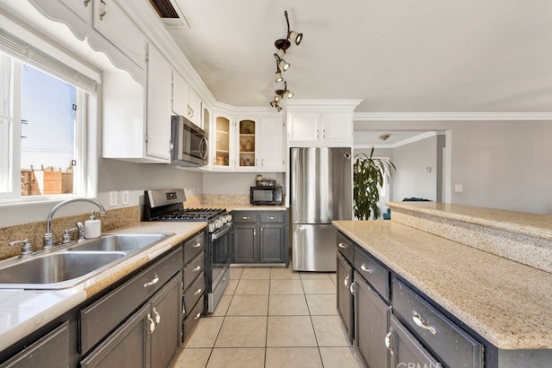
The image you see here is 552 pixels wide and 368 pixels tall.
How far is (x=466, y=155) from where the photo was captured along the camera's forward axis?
3.86 meters

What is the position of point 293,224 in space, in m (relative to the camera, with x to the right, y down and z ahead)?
(0.24, 0.57, 3.25)

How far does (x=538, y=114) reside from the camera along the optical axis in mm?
3788

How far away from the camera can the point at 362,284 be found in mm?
1438

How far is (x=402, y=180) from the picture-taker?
22.3 feet

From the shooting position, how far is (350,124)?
3.32 meters

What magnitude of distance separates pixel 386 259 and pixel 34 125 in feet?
6.60

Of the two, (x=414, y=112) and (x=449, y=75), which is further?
(x=414, y=112)

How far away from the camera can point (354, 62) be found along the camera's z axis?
2.26 m

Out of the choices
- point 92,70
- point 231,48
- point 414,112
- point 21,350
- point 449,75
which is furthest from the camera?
point 414,112

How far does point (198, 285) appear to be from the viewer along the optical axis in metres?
1.99

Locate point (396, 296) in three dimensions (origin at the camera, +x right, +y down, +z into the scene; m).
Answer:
(0.55, 0.52, 1.05)

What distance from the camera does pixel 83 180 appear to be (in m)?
1.61

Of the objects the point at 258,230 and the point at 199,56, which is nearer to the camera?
the point at 199,56

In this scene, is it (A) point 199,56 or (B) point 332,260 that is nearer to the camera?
(A) point 199,56

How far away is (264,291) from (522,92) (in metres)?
4.11

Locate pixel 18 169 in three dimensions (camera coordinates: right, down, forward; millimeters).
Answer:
(-1317, -75, 1210)

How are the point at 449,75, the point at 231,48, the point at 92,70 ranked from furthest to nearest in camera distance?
the point at 449,75 > the point at 231,48 > the point at 92,70

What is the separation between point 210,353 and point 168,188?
171cm

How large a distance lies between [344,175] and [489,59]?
1.83 m

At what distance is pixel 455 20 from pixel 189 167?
111 inches

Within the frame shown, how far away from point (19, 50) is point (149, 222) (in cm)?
140

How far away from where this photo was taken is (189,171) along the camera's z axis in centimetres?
341
